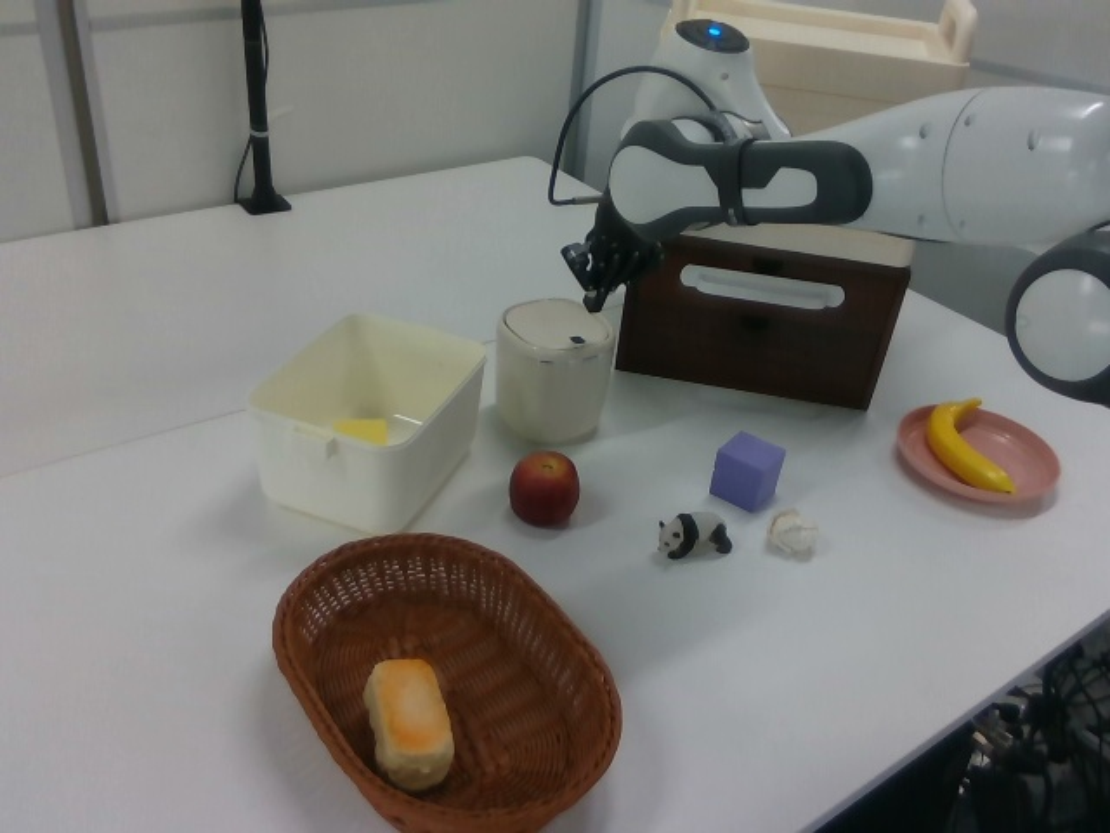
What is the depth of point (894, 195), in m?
0.761
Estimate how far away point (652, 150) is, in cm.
88.0
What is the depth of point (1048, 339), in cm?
63.2
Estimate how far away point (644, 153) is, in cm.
88.5
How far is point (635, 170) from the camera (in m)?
0.891
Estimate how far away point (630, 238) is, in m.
1.089
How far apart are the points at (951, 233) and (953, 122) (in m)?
0.078
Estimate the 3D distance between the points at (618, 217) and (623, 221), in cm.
0.6
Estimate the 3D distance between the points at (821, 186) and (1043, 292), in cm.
19.8
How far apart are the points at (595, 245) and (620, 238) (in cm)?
3.3
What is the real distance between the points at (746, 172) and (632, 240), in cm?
28.0
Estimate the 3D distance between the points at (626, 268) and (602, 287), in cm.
3.7
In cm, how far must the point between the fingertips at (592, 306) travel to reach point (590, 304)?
1.5
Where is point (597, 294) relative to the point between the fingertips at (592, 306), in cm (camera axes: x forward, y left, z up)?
-2.8, -0.5, 1.1
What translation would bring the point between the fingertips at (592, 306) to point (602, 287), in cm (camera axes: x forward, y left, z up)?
-4.4, -1.0, 1.7
